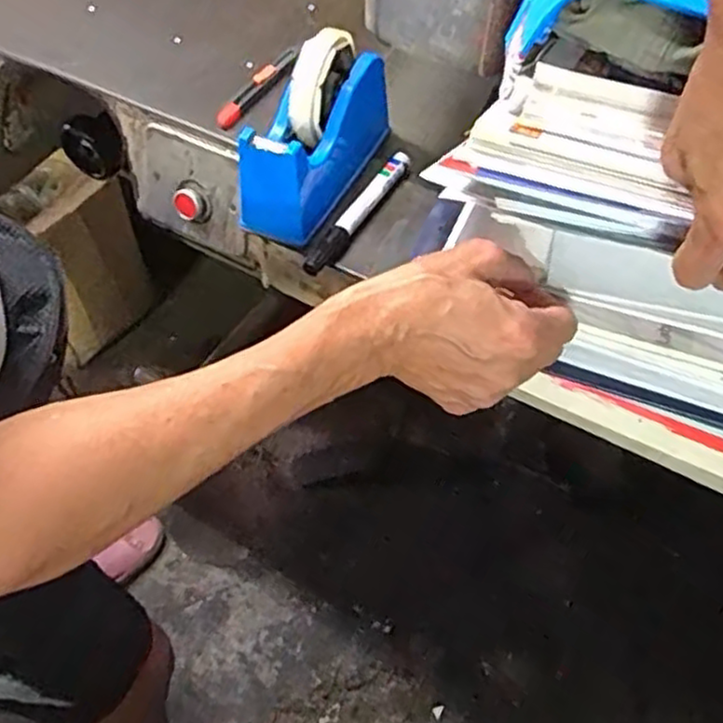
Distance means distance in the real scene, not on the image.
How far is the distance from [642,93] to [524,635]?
1096 mm

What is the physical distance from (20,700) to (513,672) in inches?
35.14

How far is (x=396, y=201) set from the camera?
0.589 metres

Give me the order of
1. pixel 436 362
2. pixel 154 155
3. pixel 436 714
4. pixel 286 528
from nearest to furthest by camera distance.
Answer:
pixel 436 362 < pixel 154 155 < pixel 436 714 < pixel 286 528

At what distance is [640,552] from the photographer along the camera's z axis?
4.311 feet

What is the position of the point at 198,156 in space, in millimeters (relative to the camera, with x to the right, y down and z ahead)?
(-150, -189, 662)

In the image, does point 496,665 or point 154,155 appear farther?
point 496,665

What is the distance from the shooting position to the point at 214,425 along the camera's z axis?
1.216ft

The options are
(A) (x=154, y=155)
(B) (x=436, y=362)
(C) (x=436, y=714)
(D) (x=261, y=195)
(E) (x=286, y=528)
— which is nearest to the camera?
(B) (x=436, y=362)

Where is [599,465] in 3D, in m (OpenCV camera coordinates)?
(0.472, 0.206, 1.423)

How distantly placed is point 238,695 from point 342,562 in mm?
287

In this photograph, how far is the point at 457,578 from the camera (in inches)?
52.31

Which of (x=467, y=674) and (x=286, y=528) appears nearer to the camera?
(x=467, y=674)

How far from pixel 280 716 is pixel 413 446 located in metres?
0.545

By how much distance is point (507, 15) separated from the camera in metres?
0.473

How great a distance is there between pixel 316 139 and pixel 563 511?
1.015m

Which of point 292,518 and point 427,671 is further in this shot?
point 292,518

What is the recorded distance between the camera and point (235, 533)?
4.478 ft

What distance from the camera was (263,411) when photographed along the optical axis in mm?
380

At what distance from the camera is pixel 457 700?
1.208 meters

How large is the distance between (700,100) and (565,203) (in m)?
0.115

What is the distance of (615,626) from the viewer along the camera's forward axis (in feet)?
4.134

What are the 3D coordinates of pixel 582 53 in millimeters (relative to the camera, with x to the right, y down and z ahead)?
(131, -183, 425)
